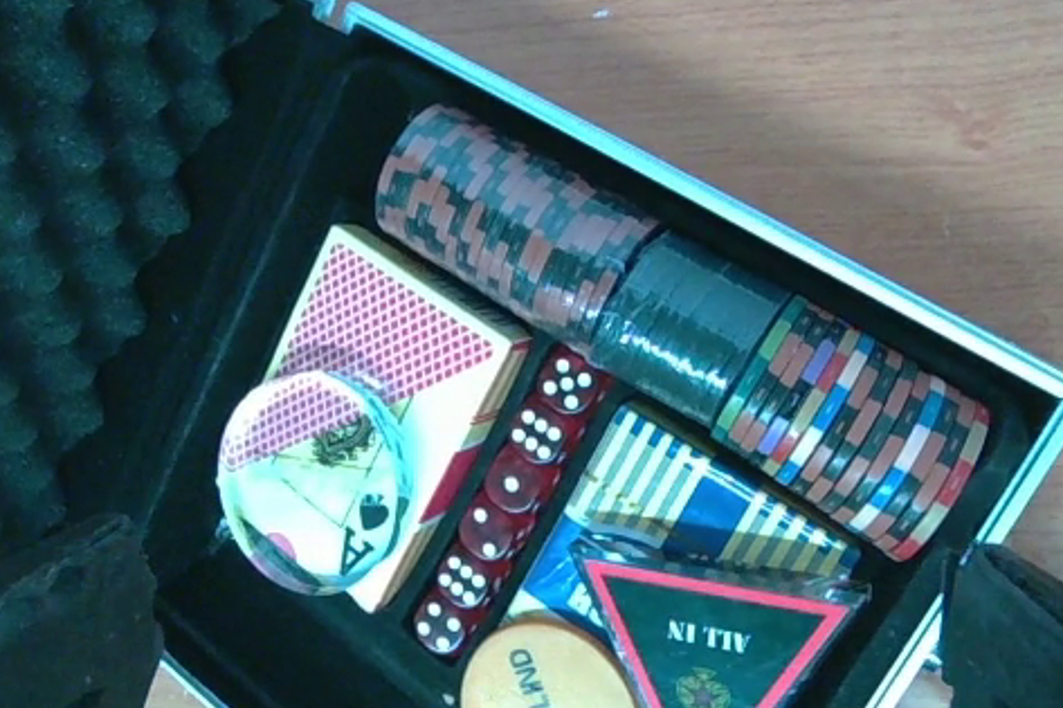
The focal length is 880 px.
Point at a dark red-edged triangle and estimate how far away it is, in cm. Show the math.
Location: (715, 648)
Endpoints: (633, 681), (816, 595)
Size in the image = √((816 − 633)² + (681 − 595)²) = 202 px
Physical size ≈ 4.8 cm
Depth = focal length × physical size / size in the image = 880 × 4.8 / 202 = 20.9 cm
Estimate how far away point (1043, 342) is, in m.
0.211
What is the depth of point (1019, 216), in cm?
21.2
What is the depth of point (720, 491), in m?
0.209
